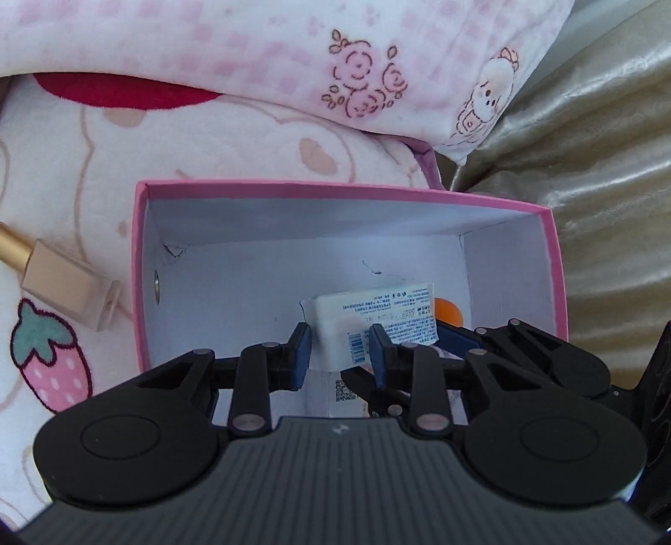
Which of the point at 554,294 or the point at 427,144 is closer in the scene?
the point at 554,294

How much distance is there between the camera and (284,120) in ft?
0.769

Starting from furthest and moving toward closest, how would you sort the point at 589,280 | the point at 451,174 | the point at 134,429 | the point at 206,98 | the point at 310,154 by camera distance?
the point at 451,174
the point at 589,280
the point at 310,154
the point at 206,98
the point at 134,429

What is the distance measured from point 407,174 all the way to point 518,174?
1.137 ft

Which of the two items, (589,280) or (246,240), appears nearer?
(246,240)

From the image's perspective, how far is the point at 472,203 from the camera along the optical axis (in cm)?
17.7

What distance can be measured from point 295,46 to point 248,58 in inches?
1.36

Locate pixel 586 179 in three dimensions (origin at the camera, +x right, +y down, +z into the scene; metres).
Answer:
(0.408, -0.130, 0.381)

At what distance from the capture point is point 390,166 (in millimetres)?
288

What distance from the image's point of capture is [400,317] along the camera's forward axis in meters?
0.168

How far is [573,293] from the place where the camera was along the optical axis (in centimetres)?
45.9

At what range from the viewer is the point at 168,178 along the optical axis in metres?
0.189

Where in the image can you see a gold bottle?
(63, 281)

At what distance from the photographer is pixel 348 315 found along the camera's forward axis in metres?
0.153

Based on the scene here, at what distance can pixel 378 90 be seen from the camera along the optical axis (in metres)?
0.230

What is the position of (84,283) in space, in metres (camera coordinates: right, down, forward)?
(-0.146, 0.014, 0.136)

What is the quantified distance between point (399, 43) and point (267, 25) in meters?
0.105

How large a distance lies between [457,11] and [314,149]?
0.183m
